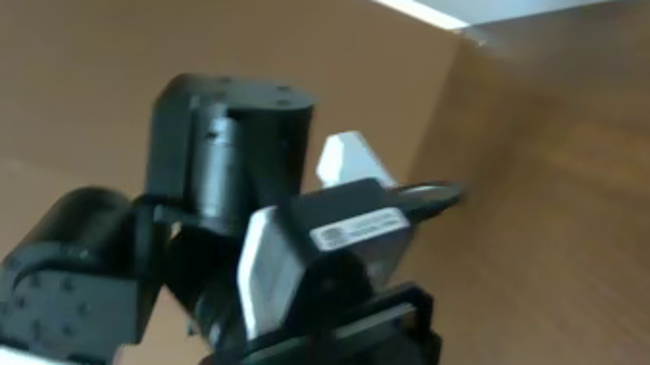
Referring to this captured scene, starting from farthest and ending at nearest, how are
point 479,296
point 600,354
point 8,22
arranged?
point 8,22 > point 479,296 > point 600,354

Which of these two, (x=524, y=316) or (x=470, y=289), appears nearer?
(x=524, y=316)

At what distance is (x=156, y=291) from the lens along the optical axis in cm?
30.1

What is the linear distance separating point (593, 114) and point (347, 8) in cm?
50.1

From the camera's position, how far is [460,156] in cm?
77.1

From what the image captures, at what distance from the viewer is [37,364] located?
0.295 meters

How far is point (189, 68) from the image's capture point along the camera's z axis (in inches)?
35.49

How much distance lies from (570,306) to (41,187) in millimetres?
723

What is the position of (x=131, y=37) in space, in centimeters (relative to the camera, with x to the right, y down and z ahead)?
(-26.9, -20.2, 88.4)

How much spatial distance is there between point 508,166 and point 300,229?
48.5cm

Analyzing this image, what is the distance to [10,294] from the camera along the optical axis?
0.914 feet

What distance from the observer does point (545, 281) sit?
1.628ft

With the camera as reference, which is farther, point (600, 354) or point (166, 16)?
point (166, 16)

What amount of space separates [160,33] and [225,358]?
750 mm

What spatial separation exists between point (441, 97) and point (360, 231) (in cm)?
75.7

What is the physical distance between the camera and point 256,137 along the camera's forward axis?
264mm

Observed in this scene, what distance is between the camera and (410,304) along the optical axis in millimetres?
258

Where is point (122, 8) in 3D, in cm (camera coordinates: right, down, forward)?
(-28.1, -24.0, 87.9)

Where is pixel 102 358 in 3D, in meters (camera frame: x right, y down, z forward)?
(-0.106, 0.084, 0.293)

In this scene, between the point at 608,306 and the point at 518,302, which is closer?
the point at 608,306

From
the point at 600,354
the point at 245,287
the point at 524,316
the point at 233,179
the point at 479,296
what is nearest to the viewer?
the point at 245,287

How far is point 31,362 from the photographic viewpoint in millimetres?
294

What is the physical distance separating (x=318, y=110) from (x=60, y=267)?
27.25 inches
